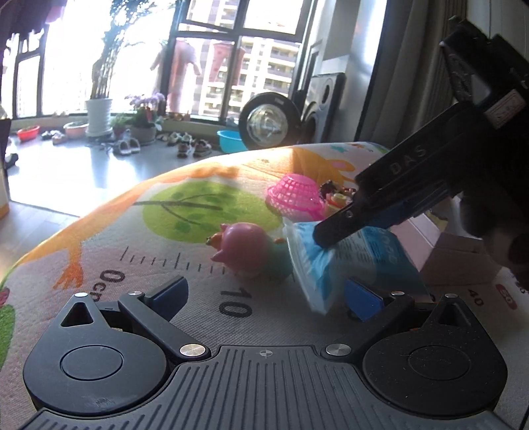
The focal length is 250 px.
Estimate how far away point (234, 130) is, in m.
2.211
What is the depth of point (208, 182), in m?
0.305
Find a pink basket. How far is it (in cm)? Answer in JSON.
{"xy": [294, 196], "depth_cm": 29.9}
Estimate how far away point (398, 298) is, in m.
0.083
